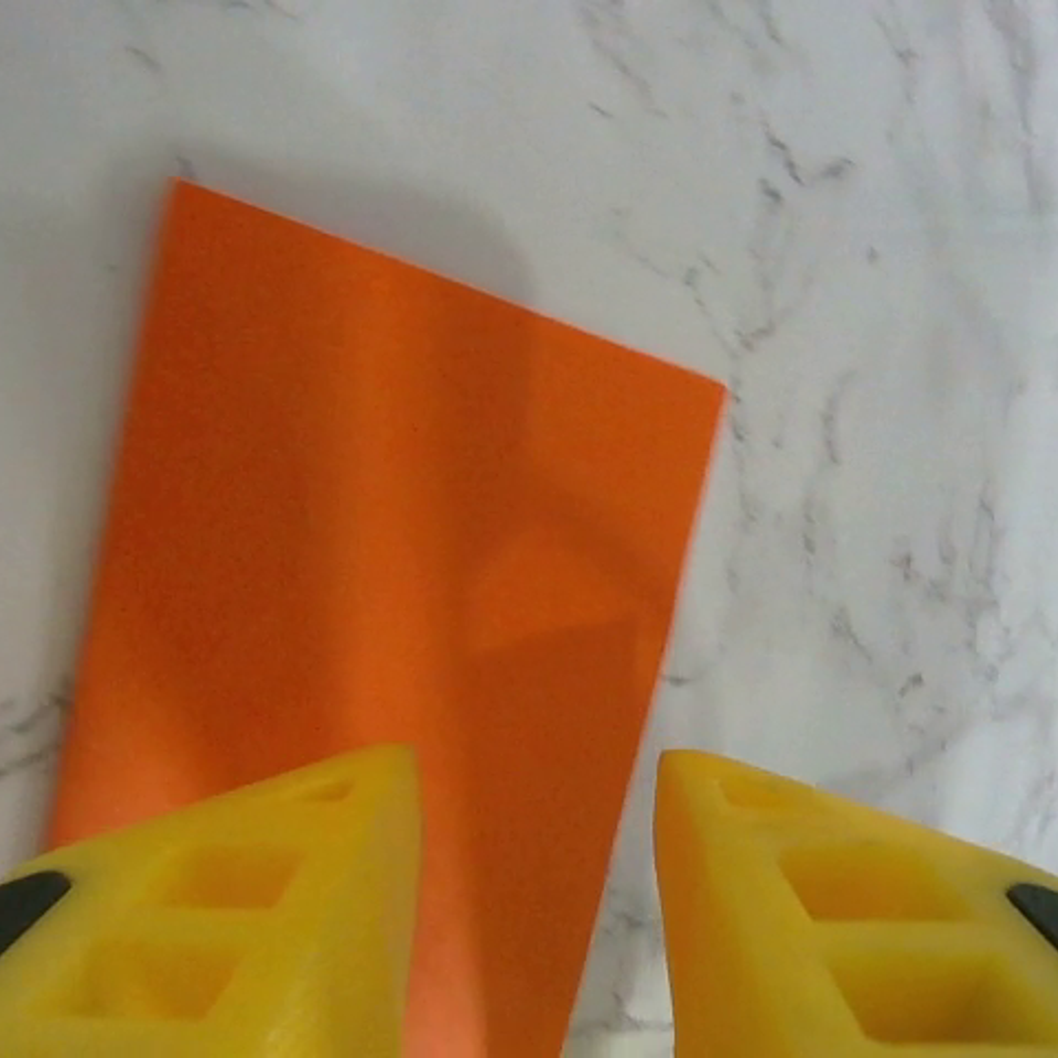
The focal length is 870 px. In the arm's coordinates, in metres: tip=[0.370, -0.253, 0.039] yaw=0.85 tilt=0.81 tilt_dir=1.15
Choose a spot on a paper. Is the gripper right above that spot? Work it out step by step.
Paper: at (380, 508)
Spot straight below the gripper: (399, 709)
Offset right in the picture: about -0.002 m
Offset up in the picture: about 0.028 m
Picture right, in the arm's axes = (cos(yaw), sin(yaw)) = (cos(0.85), sin(0.85)) = (0.660, 0.751)
Picture up, in the arm's axes = (-sin(yaw), cos(yaw)) = (-0.751, 0.660)
Move = offset right * picture right + offset up * picture up = -0.002 * (0.660, 0.751) + 0.028 * (-0.751, 0.660) = (-0.022, 0.017) m
Target = tip + move = (0.370, -0.253) + (-0.022, 0.017) = (0.348, -0.236) m
Length of the move = sqrt((-0.022)^2 + 0.017^2) = 0.028 m
Lined up (within 0.02 m)? 0.028 >= 0.02, so no
